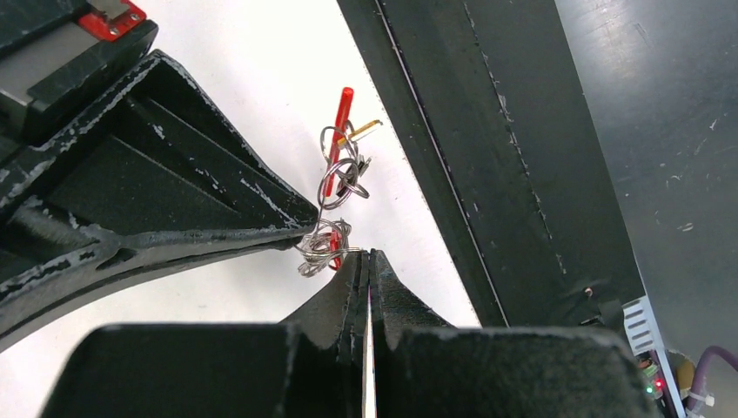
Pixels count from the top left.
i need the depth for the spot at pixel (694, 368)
Around 0.365 m.
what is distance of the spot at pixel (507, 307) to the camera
0.352 m.
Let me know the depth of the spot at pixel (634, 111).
Close to 0.317 m.
